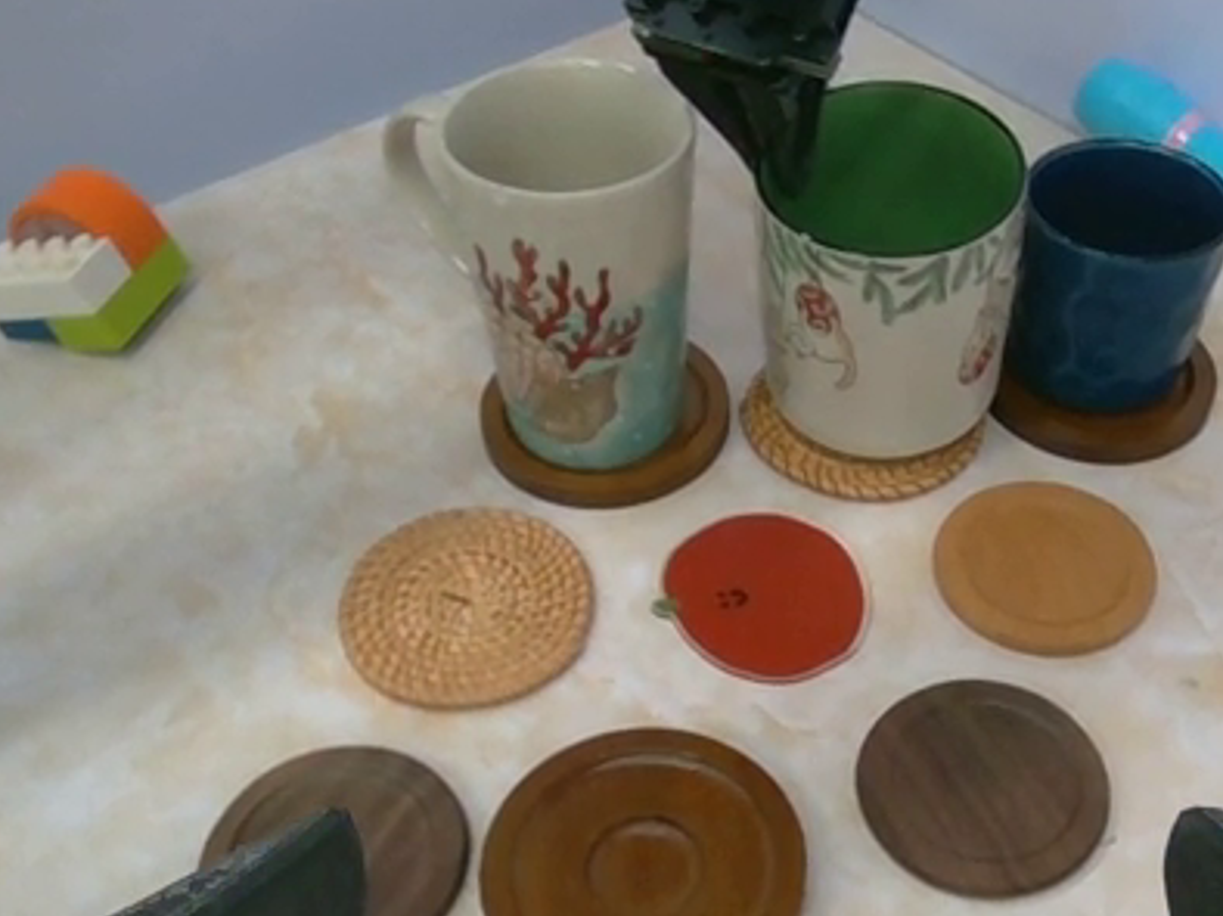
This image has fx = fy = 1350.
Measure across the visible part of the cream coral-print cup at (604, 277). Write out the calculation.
Actual span ~ 15.1 cm
Opposite edges: (510, 69), (674, 431)
Span in pixels = sqrt((674 - 510)**2 + (431 - 69)**2) = 397 px
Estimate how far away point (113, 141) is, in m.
0.720
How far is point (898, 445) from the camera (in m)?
0.557
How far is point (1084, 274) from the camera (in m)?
0.540
